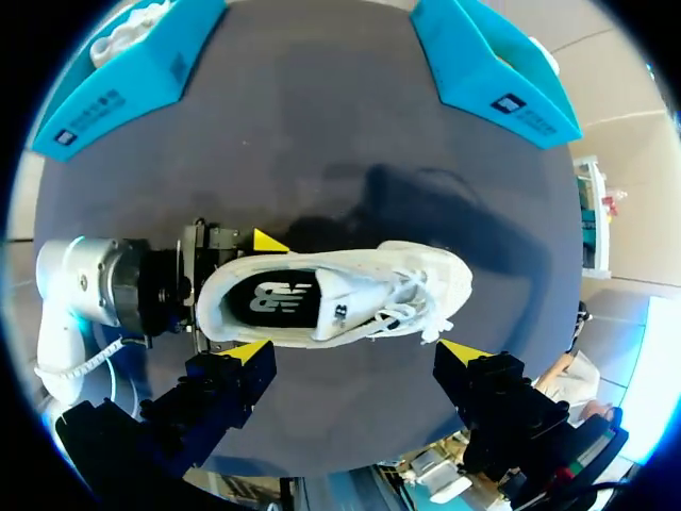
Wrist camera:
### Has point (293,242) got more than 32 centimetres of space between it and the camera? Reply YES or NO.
NO.

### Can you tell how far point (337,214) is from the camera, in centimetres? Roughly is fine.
26 centimetres.

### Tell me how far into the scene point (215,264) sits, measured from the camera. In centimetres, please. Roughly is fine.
19 centimetres.

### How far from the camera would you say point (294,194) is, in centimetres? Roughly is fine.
24 centimetres.

